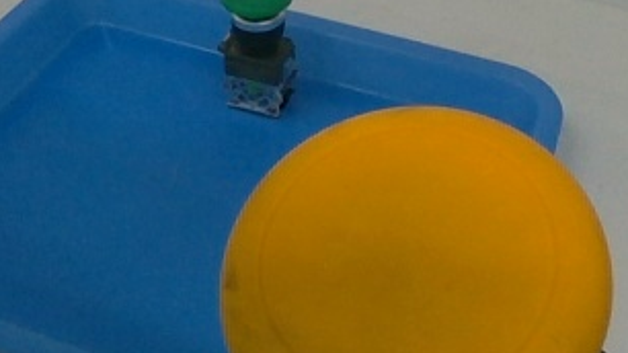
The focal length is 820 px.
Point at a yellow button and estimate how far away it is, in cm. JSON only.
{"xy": [417, 300], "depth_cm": 7.0}
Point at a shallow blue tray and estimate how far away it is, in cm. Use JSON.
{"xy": [40, 210], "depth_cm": 40.6}
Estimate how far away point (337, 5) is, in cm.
55.2
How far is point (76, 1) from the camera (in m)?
0.507
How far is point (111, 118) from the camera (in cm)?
45.9
